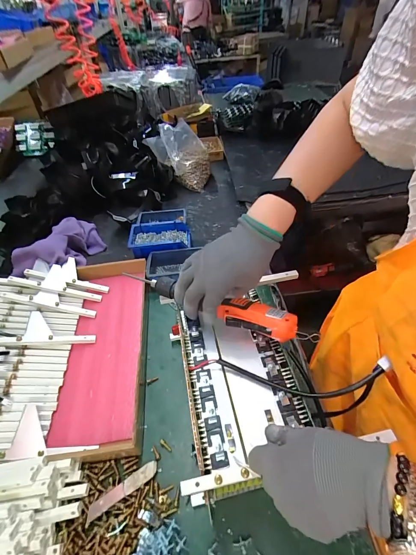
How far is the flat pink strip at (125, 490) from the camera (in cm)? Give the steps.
Opposite edges: (87, 516), (157, 465)
Physical span ~ 12.7 cm
Span in pixels = sqrt((157 - 87)**2 + (516 - 465)**2) = 87 px
Focal length ~ 280 px
Depth = focal length * physical span / span in pixels = 280 * 12.7 / 87 = 40.9 cm
